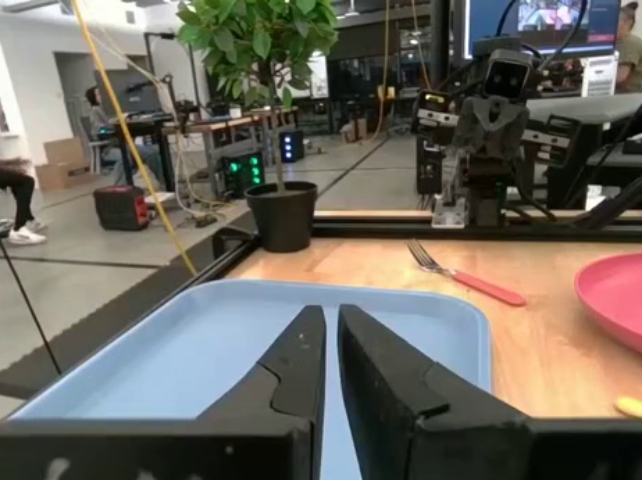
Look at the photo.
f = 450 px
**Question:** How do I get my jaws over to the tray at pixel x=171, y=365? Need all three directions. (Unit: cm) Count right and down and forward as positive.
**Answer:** [-12.9, +20.4, +29.0]

